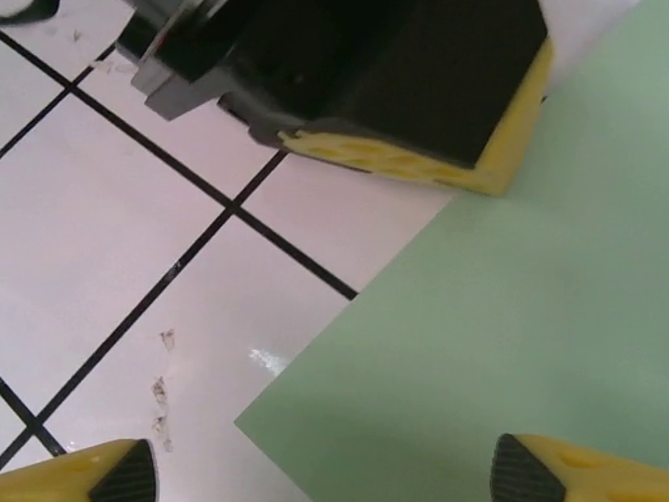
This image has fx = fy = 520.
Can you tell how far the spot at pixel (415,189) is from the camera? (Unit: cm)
18.4 centimeters.

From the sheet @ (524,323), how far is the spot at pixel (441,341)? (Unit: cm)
2.6 centimeters.

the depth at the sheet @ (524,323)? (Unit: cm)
16.3 centimeters.

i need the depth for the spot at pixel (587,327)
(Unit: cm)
16.0 centimeters.

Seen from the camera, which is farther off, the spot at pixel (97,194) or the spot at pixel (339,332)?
The spot at pixel (97,194).

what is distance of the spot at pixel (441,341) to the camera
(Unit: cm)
16.3 centimeters.

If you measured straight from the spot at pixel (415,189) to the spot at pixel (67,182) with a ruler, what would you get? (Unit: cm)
13.6 centimeters.

